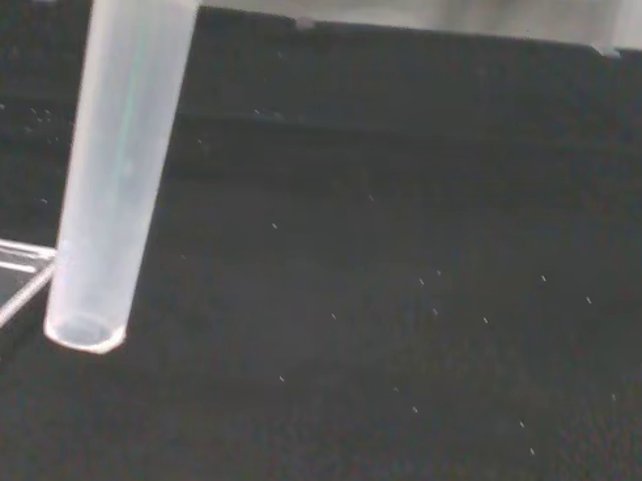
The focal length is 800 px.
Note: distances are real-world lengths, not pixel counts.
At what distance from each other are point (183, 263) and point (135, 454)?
112 mm

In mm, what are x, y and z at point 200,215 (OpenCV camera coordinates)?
(-56, -12, 369)

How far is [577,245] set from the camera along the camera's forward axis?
1.253 ft

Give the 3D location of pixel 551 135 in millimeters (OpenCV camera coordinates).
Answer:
(152, -70, 531)

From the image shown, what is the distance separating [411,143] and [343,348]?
0.231 metres

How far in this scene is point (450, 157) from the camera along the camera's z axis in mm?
472

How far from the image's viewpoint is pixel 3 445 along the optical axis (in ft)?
0.738

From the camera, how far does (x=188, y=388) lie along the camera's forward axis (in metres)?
0.256

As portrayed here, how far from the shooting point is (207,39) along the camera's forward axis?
26.29 inches

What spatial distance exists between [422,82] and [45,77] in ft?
0.904

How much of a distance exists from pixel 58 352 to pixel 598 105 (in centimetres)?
47.4

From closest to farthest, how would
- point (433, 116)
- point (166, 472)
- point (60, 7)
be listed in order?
1. point (166, 472)
2. point (433, 116)
3. point (60, 7)

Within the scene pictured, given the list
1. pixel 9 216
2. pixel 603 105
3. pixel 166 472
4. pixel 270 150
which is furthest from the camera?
pixel 603 105

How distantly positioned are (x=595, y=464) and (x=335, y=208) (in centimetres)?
18.4

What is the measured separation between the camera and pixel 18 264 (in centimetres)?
29.9

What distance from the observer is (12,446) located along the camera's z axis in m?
0.225

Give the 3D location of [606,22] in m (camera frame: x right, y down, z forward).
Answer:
(0.397, -0.304, 1.125)

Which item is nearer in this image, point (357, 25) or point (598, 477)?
point (598, 477)

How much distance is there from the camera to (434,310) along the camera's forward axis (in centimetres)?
31.5

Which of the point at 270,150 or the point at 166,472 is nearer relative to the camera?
the point at 166,472

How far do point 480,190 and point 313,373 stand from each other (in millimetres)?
197

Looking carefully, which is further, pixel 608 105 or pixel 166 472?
pixel 608 105

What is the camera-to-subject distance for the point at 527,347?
0.299 metres
